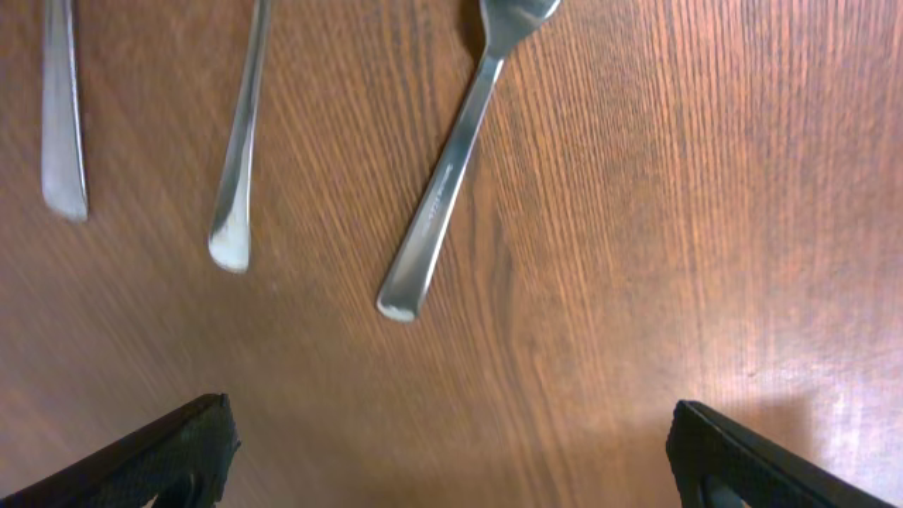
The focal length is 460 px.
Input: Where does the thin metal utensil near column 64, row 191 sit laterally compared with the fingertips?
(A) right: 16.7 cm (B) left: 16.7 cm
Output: B
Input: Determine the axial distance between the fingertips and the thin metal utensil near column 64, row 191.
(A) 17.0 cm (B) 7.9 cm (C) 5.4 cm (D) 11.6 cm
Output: D
